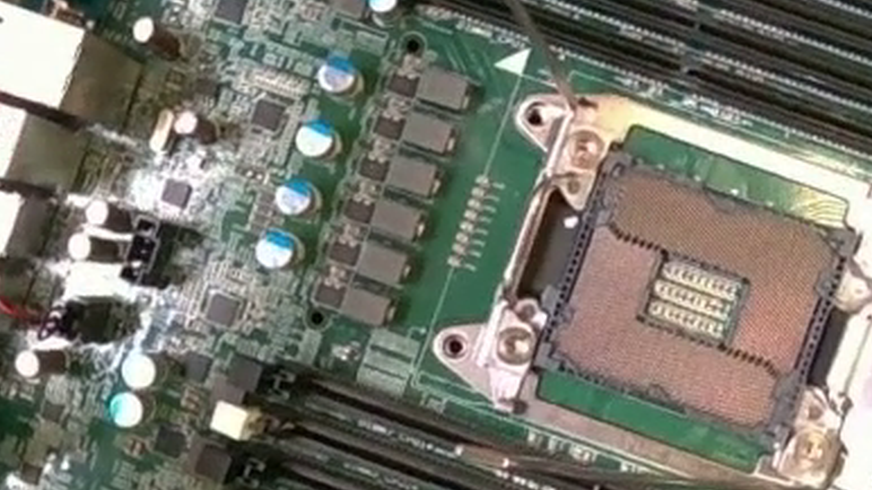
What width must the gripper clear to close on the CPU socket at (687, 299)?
~0.059 m

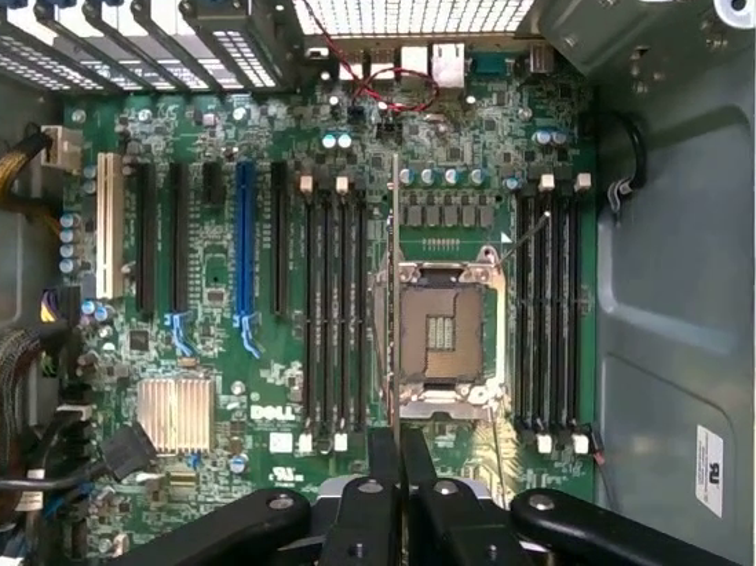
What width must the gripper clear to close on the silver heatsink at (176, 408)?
~0.045 m

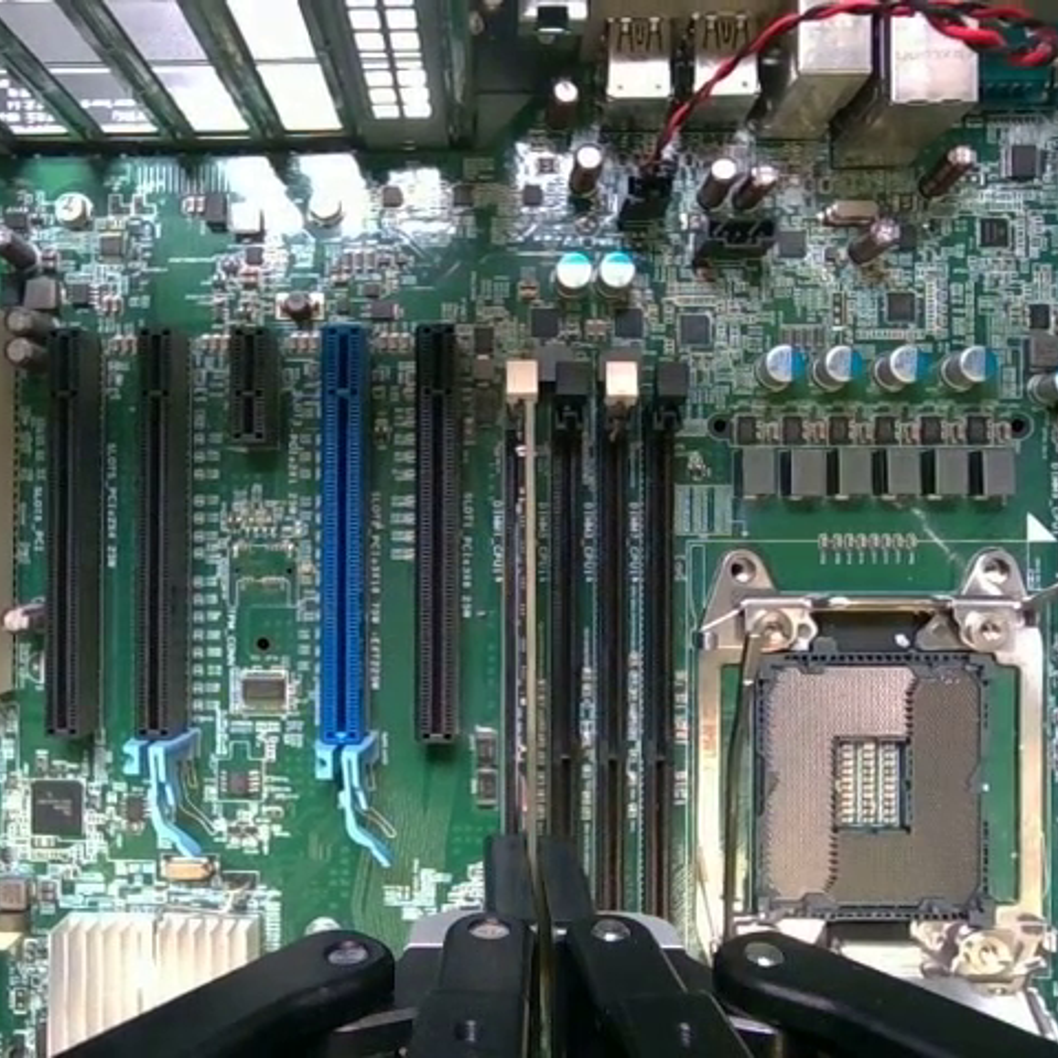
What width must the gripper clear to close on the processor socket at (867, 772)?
~0.048 m

